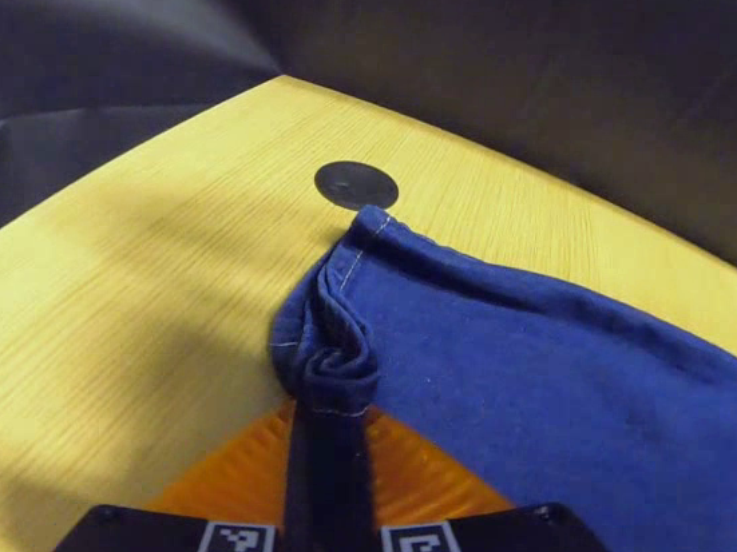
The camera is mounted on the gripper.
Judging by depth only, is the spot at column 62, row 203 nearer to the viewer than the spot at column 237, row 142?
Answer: yes
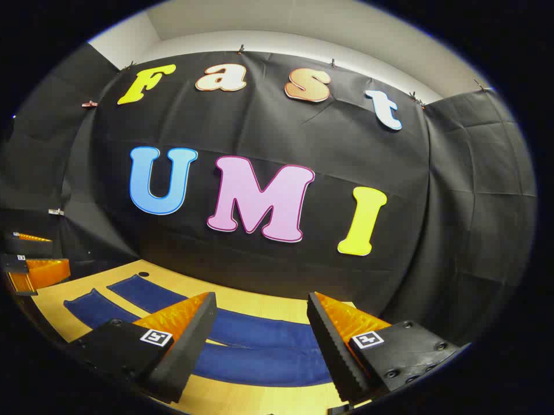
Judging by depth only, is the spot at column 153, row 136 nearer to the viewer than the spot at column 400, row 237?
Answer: yes
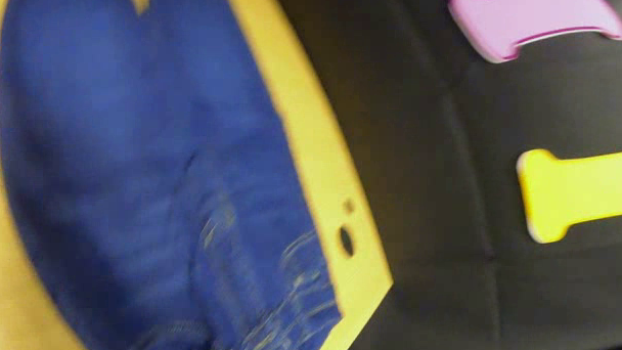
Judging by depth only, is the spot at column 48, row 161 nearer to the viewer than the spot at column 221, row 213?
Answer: yes
